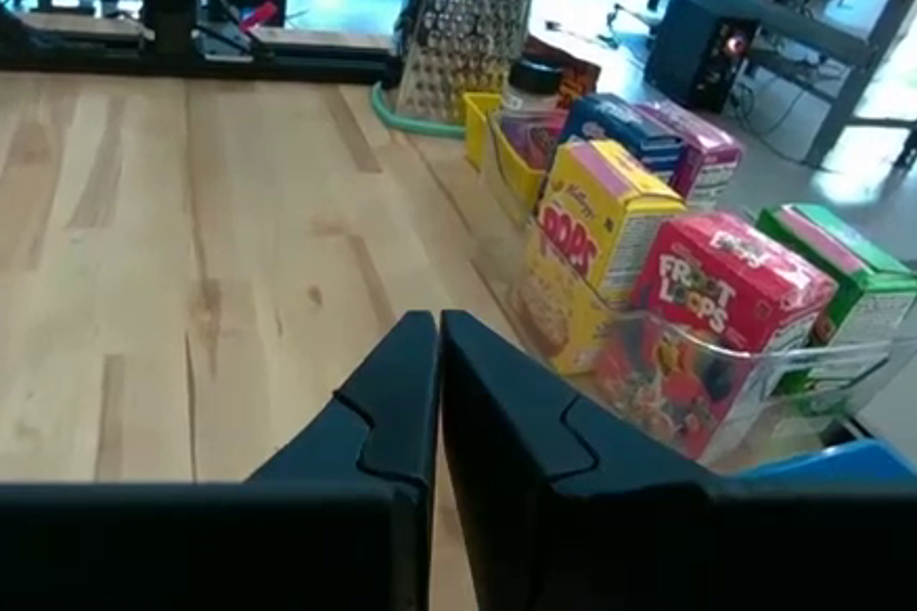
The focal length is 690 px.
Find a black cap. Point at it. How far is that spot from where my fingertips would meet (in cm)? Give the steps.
Where the fingertips would meet: at (453, 349), depth ≈ 10.9 cm
Black cap: at (537, 78), depth ≈ 56.8 cm
Ahead = object depth - fingertip depth = 56.8 - 10.9 = 45.9 cm
Right of the fingertips ≈ 11.4 cm
Down from the fingertips ≈ -14.7 cm
Straight-line distance = √(ahead² + right² + down²) = √(45.9² + 11.4² + (-14.7)²) = 49.5 cm
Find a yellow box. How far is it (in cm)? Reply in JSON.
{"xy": [606, 206], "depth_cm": 36.4}
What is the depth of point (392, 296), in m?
0.464
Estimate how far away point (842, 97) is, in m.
2.913
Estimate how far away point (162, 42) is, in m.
0.705
